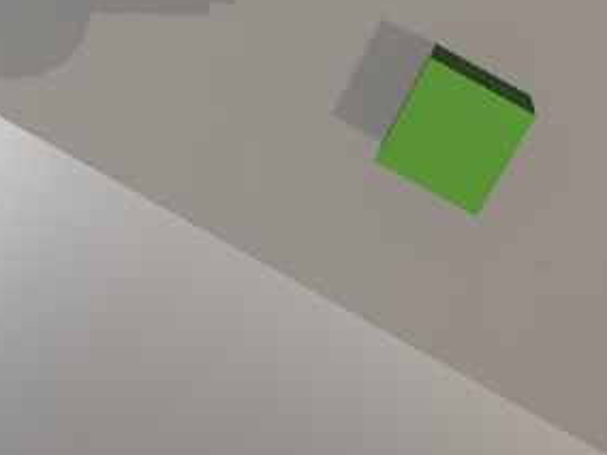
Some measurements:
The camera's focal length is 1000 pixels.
Can you tell how far the block @ (456, 131) is from the camera? [cm] Return JSON. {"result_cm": 25.7}
Where along the depth axis is pixel (392, 99), counting from the camera? [cm] Return JSON. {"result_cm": 28.9}
Find the depth of pixel (539, 443). [cm] Return JSON. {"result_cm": 31.4}
What's the distance between the block @ (456, 131) and pixel (392, 99)? [cm] Return JSON. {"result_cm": 3.7}
